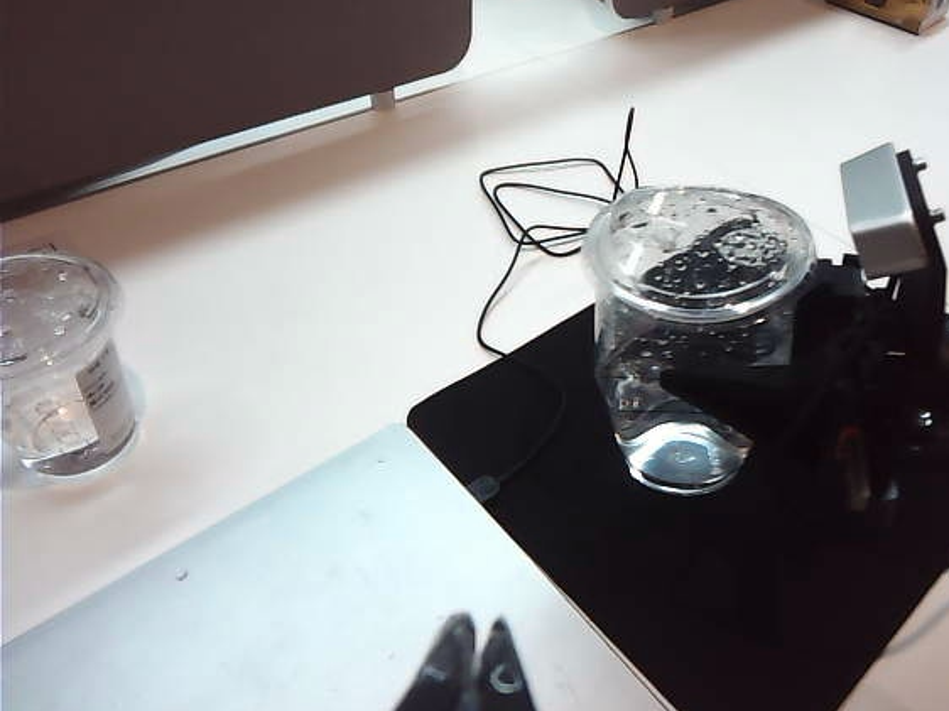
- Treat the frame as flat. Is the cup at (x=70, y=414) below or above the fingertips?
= above
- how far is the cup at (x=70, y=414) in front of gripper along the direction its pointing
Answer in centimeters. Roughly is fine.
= 26
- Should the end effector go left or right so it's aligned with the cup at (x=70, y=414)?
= left
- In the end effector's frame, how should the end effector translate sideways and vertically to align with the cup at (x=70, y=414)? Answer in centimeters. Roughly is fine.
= left 24 and down 15
